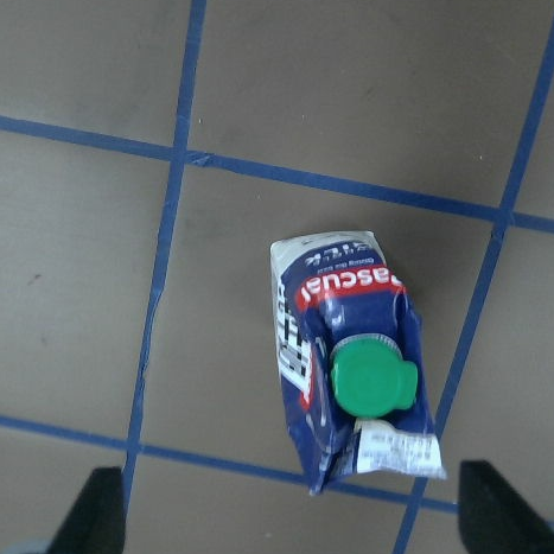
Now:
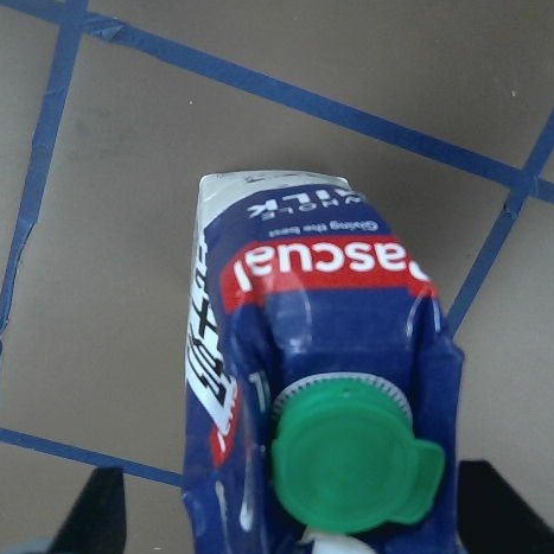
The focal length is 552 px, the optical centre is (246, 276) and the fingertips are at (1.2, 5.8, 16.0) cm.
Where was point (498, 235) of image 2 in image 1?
[492, 256]
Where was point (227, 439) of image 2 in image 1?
[309, 394]
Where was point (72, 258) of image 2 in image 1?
[189, 311]
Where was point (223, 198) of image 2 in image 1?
[289, 256]
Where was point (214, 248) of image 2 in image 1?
[288, 285]
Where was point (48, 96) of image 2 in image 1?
[165, 206]
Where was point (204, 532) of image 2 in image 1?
[303, 444]
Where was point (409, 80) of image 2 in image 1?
[405, 160]
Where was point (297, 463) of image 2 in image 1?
[344, 380]
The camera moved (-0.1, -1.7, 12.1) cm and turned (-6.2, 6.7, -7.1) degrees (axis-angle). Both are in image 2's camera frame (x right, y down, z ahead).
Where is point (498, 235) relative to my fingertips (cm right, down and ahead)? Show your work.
Same point in image 1: (492, 256)
Lens distortion: small
Corrected for the turn = (492, 256) rotated by (6.2, -6.7, 7.1) degrees = (424, 224)
Shift in x = 424 - 498 = -74 px
Pixels from centre = 424 - 246 = 178 px
Depth = (focal length * move right - pixels from centre * move ahead) / shift = (552 * (-0.1) - 178 * 12.1) / (-74) = (-55.2 - 2153.8) / (-74) = -2209 / (-74) = 29.9 cm
Right of the camera = (x - centre x) * depth / focal length = (498 - 246) * 29.9 / 552 = 13.6 cm
Down from the camera = (y - centre y) * depth / focal length = (235 - 276) * 29.9 / 552 = -2.2 cm
From the fingertips = (right, down, depth) - fingertips = (13.6, -2.2, 29.9) - (1.2, 5.8, 16.0) = (12.4, -8.0, 13.9) cm
Is that point where the fingertips would close? no
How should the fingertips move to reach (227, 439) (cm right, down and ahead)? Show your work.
Same point in image 1: (309, 394)
Lens distortion: small
Corrected for the turn = (309, 394) rotated by (6.2, -6.7, 7.1) degrees = (233, 335)
Shift in y = 335 - 439 = -104 px
Pixels from centre = 335 - 276 = 59 px
Depth = (focal length * move down - pixels from centre * move ahead) / shift = (552 * (-1.7) - 59 * 12.1) / (-104) = (-938.4 - 713.9) / (-104) = -1652.3 / (-104) = 15.9 cm
Right of the camera = (x - centre x) * depth / focal length = (227 - 246) * 15.9 / 552 = -0.5 cm
Down from the camera = (y - centre y) * depth / focal length = (439 - 276) * 15.9 / 552 = 4.7 cm
From the fingertips = (right, down, depth) - fingertips = (-0.5, 4.7, 15.9) - (1.2, 5.8, 16.0) = (-1.7, -1.1, -0.1) cm
Is that point where the fingertips would close? maybe
